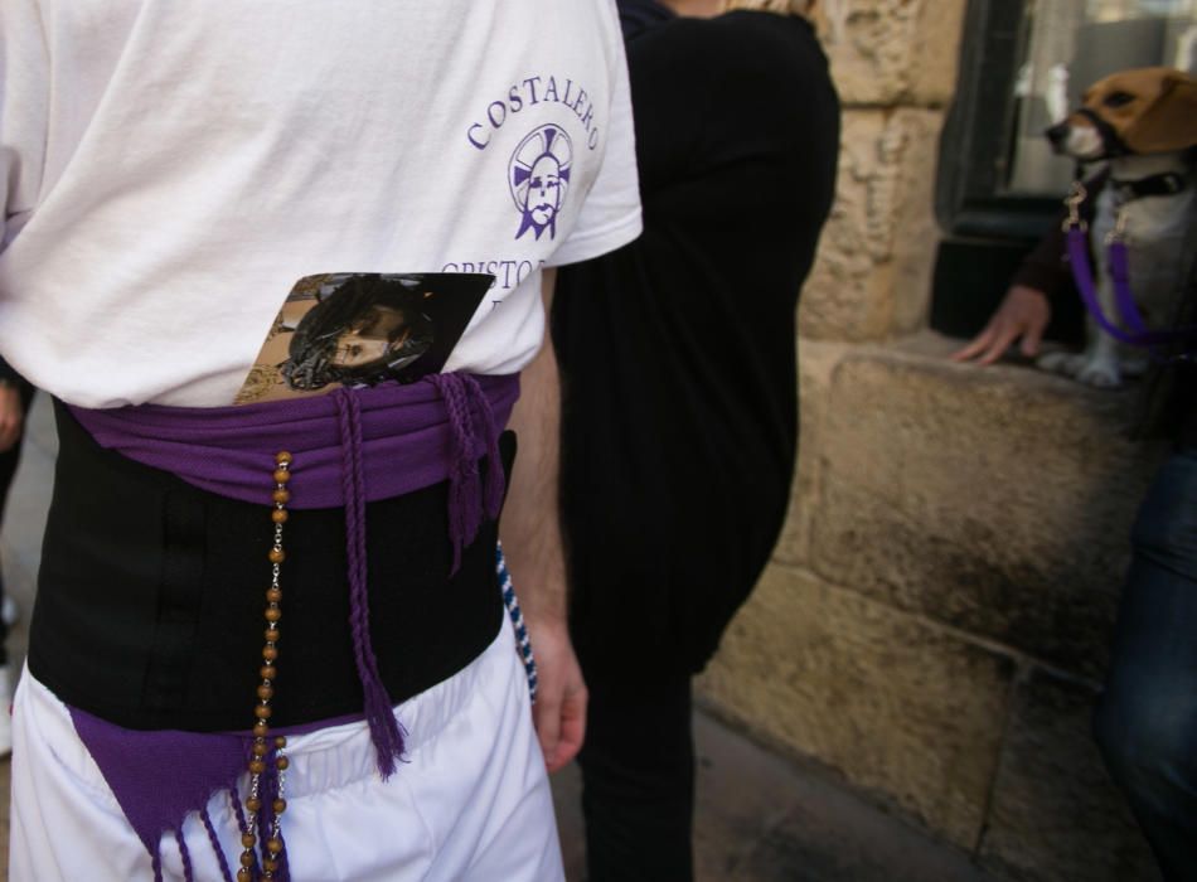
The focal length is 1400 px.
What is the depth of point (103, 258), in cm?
87.9
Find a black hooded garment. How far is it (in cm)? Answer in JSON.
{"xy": [693, 338], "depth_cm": 146.9}
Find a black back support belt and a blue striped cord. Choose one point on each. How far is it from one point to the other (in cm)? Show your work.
Black back support belt: at (211, 584), depth ≈ 94.1 cm
Blue striped cord: at (517, 621), depth ≈ 119.5 cm
Difference across the image ≈ 20.0 cm
Depth difference = 119.5 - 94.1 = 25.4 cm
Distance = √(difference across the image² + depth difference²) = √(20.0² + 25.4²) = 32.3 cm
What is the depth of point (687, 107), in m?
1.373
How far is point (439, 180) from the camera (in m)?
0.952
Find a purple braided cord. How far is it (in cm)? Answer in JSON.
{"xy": [359, 595], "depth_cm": 96.9}
